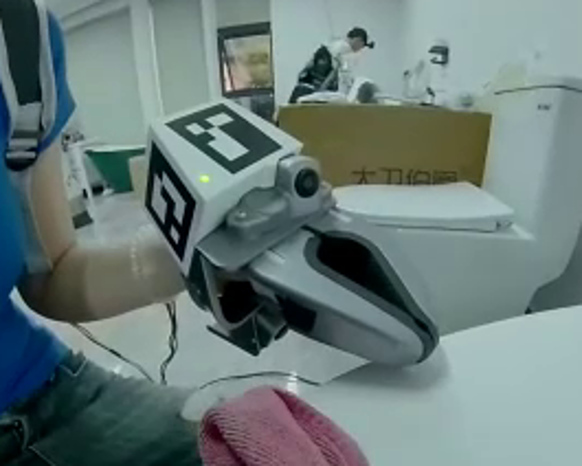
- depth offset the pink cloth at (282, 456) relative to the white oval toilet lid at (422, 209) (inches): -24.3
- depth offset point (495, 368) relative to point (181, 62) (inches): -186.0
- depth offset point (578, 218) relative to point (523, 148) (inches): -4.1
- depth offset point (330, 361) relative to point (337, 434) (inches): 30.3
